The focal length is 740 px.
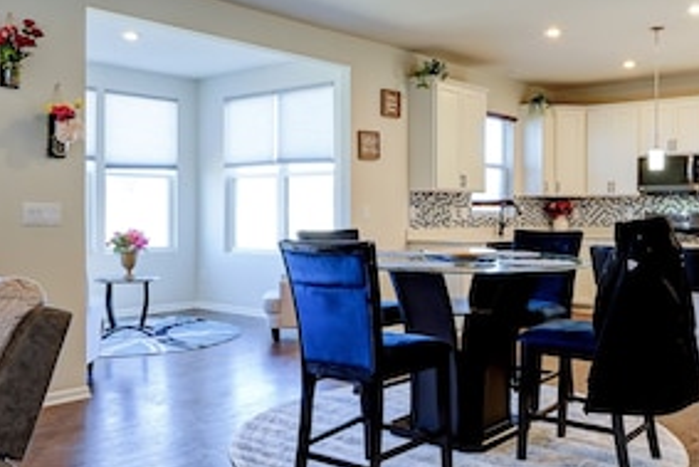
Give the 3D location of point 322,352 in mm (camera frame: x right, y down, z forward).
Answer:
(-88, 449, 2847)

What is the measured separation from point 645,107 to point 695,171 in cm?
91

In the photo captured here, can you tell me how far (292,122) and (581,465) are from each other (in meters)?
5.40

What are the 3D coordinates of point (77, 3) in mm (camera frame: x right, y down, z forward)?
(-1593, -1376, 4616)

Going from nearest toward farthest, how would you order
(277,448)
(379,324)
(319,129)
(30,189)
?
(379,324) → (277,448) → (30,189) → (319,129)

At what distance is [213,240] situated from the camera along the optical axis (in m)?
8.54

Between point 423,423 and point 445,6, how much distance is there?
3.17 m

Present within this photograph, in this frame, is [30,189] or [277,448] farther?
[30,189]

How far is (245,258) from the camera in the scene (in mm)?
8158

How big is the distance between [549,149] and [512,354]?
505 cm

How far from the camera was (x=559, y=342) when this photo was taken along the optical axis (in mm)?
2981

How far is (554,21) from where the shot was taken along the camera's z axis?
562 centimetres

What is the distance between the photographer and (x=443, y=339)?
9.94 ft

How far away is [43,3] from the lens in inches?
176

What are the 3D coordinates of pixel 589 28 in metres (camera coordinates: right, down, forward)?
(1.96, -1.66, 5.80)

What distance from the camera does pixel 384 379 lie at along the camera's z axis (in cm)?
269

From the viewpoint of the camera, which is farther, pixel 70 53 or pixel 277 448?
pixel 70 53

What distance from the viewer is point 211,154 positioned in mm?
8602

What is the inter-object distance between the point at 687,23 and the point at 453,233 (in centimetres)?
285

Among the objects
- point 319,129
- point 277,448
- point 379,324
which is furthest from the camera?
point 319,129

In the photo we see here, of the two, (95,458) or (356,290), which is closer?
(356,290)

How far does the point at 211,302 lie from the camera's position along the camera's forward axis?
8.56 metres

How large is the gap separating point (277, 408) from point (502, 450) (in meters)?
1.37
